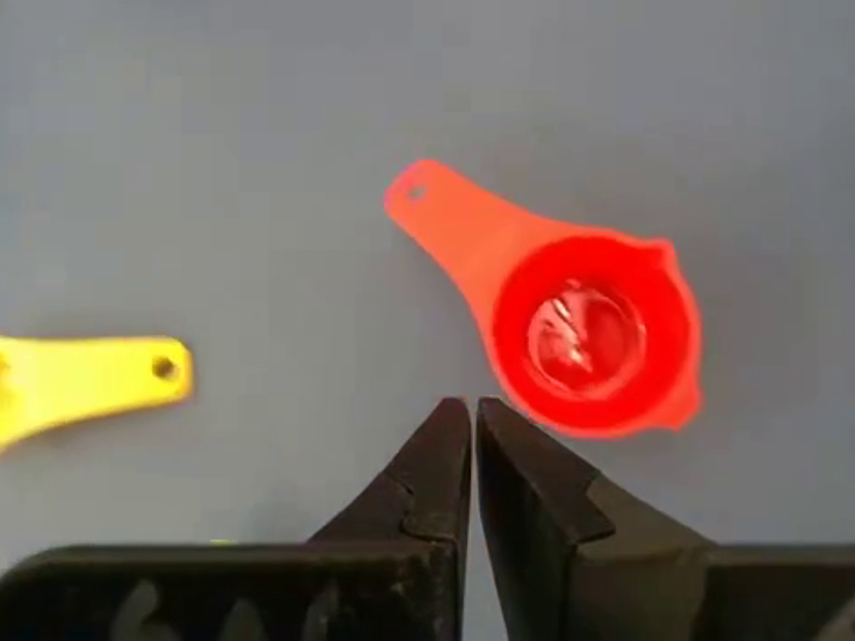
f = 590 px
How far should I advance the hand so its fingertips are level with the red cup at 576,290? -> The red cup at 576,290: 13.7 centimeters.
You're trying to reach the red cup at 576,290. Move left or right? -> Pretty sure it's right.
